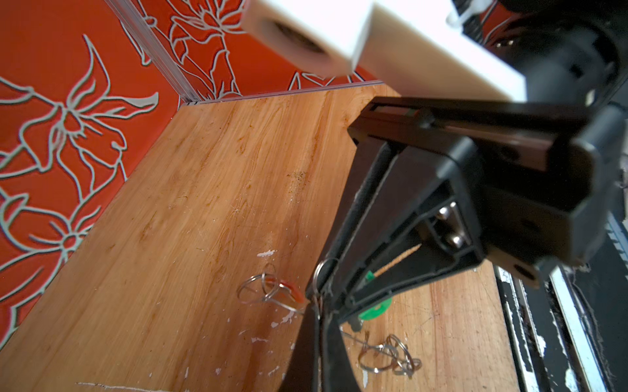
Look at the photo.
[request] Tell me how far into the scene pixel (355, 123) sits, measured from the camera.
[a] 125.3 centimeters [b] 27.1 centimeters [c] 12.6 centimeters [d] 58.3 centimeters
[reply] [c]
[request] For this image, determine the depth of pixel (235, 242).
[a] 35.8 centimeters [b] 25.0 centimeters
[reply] [a]
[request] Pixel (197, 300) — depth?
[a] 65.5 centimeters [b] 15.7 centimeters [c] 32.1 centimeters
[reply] [c]
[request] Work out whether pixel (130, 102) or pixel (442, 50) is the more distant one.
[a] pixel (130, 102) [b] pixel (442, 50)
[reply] [a]
